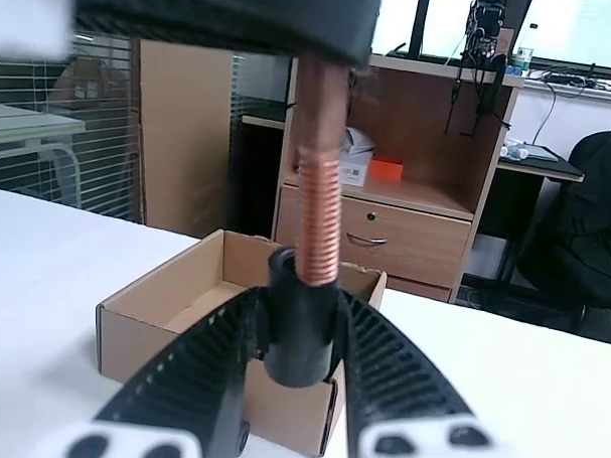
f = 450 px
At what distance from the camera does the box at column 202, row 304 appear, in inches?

14.7 inches

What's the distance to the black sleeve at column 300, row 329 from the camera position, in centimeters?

12.4 centimeters

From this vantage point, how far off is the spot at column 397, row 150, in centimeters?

144.8 centimeters

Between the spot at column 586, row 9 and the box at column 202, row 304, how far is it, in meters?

2.116 meters

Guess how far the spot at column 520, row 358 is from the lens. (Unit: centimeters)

34.9 centimeters

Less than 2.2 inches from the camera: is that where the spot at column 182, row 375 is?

no

